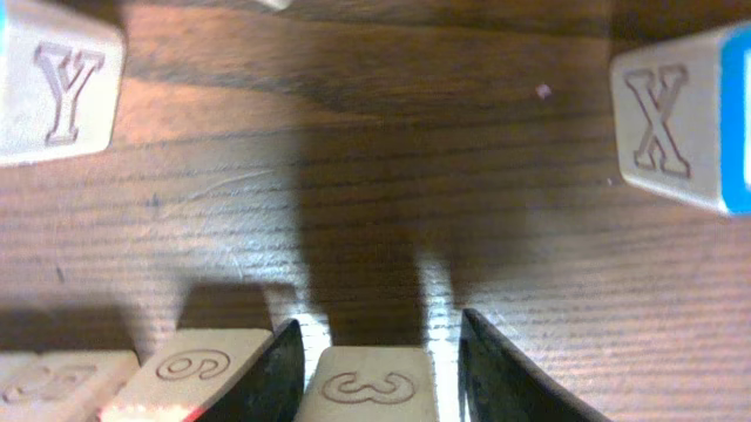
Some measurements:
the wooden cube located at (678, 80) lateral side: right
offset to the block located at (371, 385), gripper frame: right: 0.0 centimeters, then down: 0.0 centimeters, then back: 1.1 centimeters
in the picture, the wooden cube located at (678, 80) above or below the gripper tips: above
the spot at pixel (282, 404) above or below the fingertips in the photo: below
